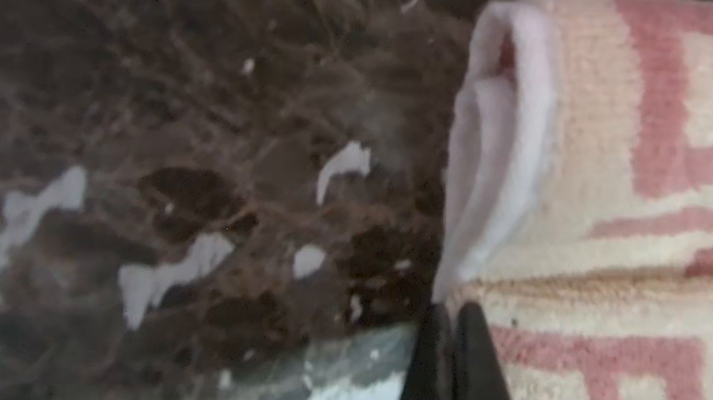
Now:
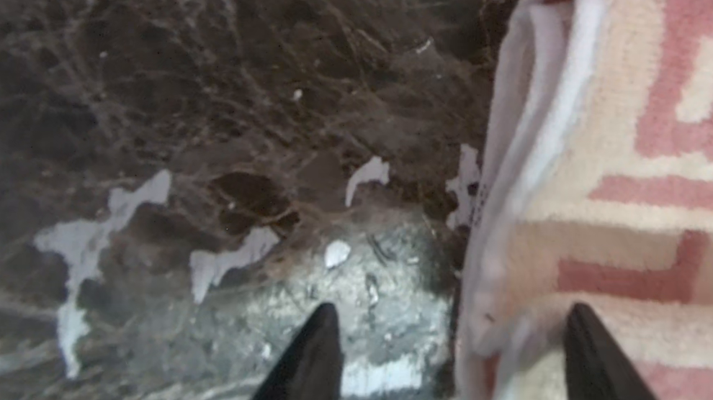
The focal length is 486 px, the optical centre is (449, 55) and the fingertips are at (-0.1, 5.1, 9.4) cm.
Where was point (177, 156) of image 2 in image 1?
[92, 148]
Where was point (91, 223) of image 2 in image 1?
out of view
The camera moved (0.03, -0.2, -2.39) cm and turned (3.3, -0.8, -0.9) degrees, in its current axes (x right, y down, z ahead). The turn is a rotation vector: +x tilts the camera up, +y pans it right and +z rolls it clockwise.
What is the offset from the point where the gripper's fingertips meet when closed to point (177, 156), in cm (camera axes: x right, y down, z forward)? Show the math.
Match in image 1: (92, 148)
Lens distortion: small
With the camera's turn undone = (92, 148) rotated by (-3.3, 0.8, 0.9) degrees = (96, 171)
Disparity in x = 96 - 177 = -81 px
Pixels from centre = 96 - 449 = -353 px
Depth = (focal length · move right - pixels from centre · move ahead) / disparity = (486 · 0.03 - (-353) · (-2.39)) / (-81) = (14.58 - 843.67) / (-81) = -829.09 / (-81) = 10.2 cm
Right of the camera = (x - centre x) · depth / focal length = (177 - 449) · 10.2 / 486 = -5.7 cm
Down from the camera = (y - centre y) · depth / focal length = (156 - 55) · 10.2 / 486 = 2.1 cm
From the fingertips = (right, down, depth) - fingertips = (-5.7, 2.1, 10.2) - (-0.1, 5.1, 9.4) = (-5.6, -3.0, 0.8) cm
Is that point where the fingertips would close? no
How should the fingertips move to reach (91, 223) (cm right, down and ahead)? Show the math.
Match in image 1: out of view, so can't triangulate
Estimated depth ≈ 10.0 cm
Right of the camera ≈ -7.4 cm
Down from the camera ≈ 3.2 cm
From the fingertips = (right, down, depth) - fingertips = (-7.4, 3.2, 10.0) - (-0.1, 5.1, 9.4) = (-7.3, -1.9, 0.6) cm
Is that point where the fingertips would close? no
